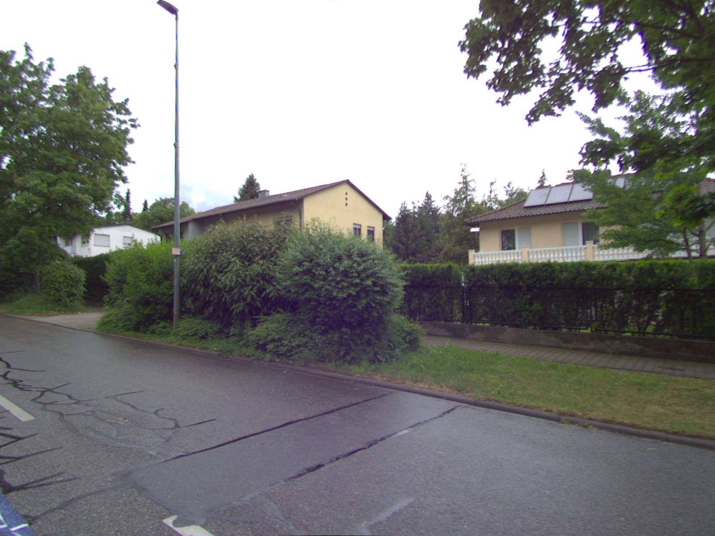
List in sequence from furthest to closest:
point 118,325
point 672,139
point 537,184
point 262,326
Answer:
point 537,184
point 118,325
point 262,326
point 672,139

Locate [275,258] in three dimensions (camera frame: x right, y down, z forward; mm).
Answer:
(-1872, -214, 10039)

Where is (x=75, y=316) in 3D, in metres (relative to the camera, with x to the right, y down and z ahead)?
(-12.55, 2.10, 19.28)

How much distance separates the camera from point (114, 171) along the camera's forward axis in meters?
23.9

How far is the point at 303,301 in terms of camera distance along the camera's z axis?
29.8 ft

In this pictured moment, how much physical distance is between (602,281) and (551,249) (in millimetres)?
14526

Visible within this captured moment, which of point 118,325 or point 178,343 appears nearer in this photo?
point 178,343

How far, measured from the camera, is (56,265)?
22475mm

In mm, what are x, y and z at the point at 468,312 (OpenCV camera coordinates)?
(2774, 1097, 11353)

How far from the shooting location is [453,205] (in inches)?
1463

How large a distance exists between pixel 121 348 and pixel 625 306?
1304 cm

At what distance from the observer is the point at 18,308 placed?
1951 cm

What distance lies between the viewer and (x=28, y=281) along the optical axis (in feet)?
74.6

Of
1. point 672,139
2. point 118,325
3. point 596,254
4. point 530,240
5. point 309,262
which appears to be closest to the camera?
point 672,139

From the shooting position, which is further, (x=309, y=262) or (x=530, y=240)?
(x=530, y=240)

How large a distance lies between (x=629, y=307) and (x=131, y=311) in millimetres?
12042

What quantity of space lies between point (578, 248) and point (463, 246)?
1582cm

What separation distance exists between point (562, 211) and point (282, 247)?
18.6m

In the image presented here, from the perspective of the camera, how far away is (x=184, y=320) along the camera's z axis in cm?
1155

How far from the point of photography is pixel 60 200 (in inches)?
775

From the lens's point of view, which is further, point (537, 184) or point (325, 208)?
point (537, 184)

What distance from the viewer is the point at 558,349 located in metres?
9.82

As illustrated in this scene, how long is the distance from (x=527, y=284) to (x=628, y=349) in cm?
231
